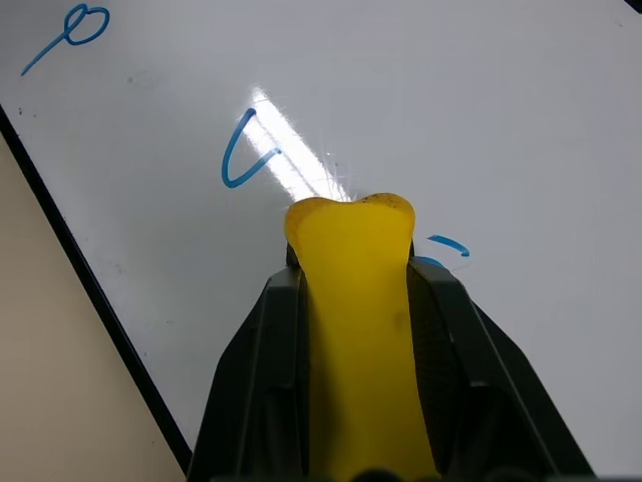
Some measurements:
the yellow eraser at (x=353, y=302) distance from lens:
9 centimeters.
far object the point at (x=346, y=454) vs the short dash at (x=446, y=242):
The short dash at (x=446, y=242).
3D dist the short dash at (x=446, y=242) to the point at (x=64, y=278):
13 centimeters.
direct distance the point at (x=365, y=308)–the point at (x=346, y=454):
3 centimeters.
